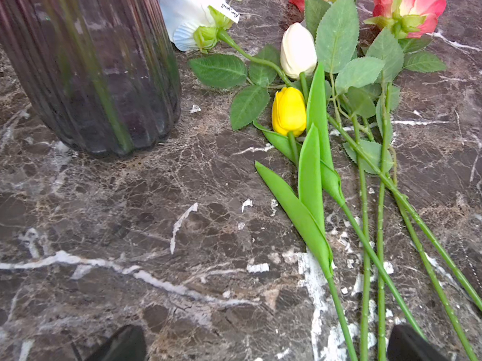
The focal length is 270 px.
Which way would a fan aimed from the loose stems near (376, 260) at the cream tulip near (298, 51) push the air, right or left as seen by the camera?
left
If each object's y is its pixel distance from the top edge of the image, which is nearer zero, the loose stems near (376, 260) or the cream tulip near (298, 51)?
the cream tulip
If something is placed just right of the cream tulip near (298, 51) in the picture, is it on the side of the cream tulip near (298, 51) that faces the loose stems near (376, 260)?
yes
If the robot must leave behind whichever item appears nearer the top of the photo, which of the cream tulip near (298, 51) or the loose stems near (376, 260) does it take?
the loose stems
